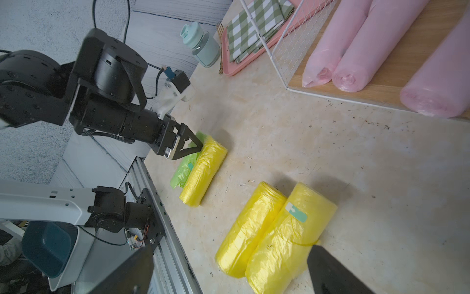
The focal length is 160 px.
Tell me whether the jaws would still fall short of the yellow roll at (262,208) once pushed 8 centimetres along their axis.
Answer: Yes
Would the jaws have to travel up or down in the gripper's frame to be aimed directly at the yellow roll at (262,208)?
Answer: Down
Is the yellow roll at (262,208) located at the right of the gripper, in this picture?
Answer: Yes
